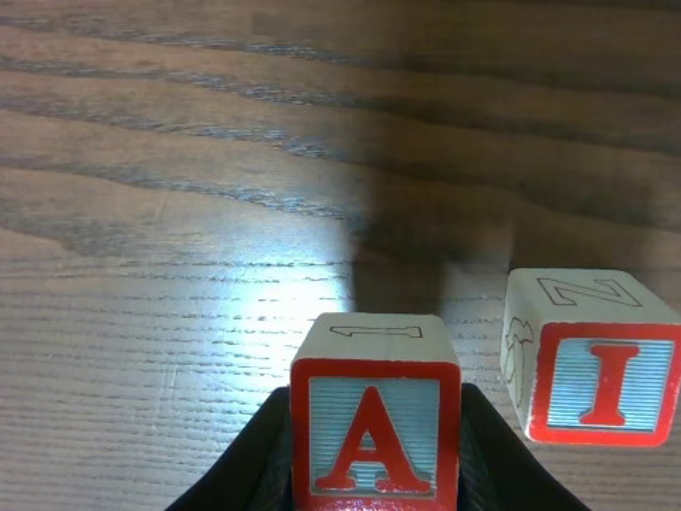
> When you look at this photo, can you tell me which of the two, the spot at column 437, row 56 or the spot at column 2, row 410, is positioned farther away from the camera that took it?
The spot at column 2, row 410, it's more distant.
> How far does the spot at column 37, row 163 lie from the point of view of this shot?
It's 12.6 centimetres away.
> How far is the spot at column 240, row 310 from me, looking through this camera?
Estimated at 13.2 centimetres.
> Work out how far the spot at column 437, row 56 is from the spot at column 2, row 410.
The distance is about 17.2 centimetres.
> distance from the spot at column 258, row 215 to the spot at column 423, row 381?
I'd say 6.6 centimetres.
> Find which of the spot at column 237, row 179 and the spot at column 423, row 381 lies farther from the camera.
The spot at column 237, row 179 is farther.
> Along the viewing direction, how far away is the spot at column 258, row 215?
Roughly 12.2 centimetres from the viewpoint.
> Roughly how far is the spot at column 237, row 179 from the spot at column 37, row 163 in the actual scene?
Best guess: 5.5 centimetres.
